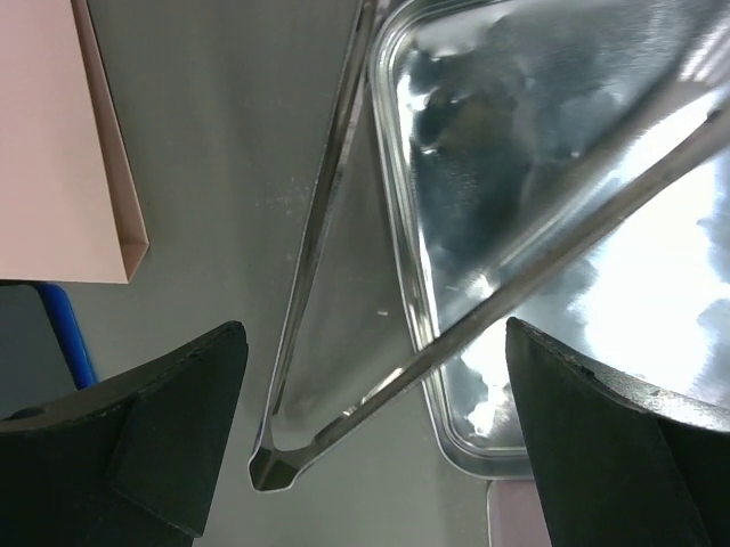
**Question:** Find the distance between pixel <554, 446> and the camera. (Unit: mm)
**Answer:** 108 millimeters

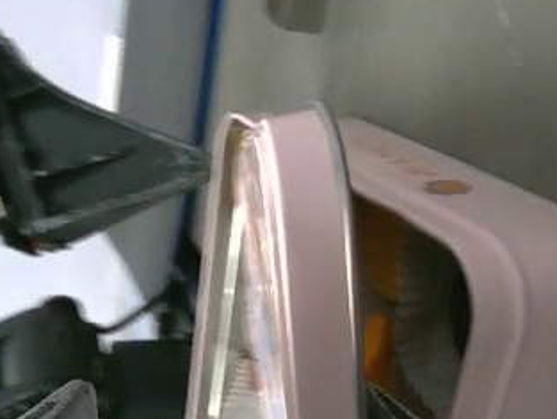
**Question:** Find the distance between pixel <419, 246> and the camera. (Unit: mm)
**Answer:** 241 millimeters

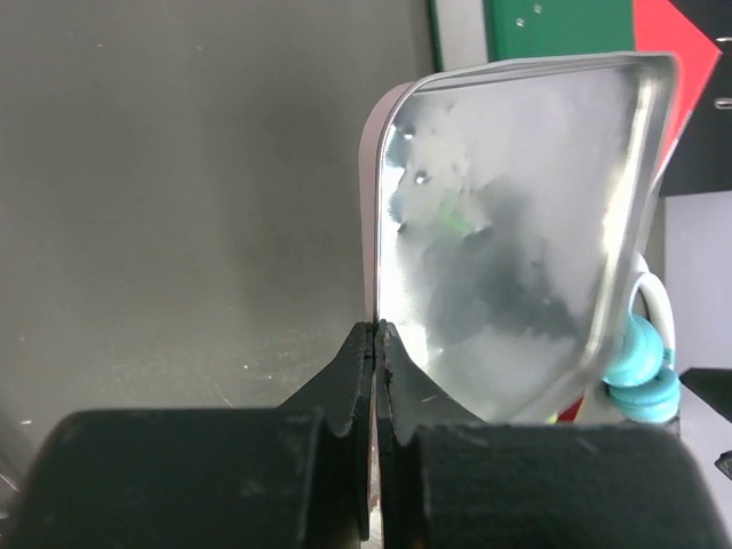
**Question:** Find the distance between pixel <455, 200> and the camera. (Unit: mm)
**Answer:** 171 millimeters

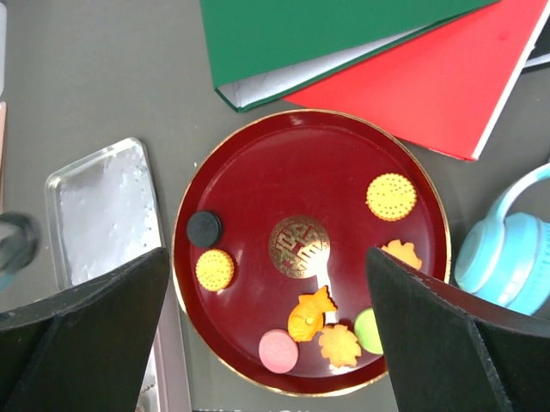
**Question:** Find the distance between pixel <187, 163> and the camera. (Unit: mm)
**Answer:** 441 millimeters

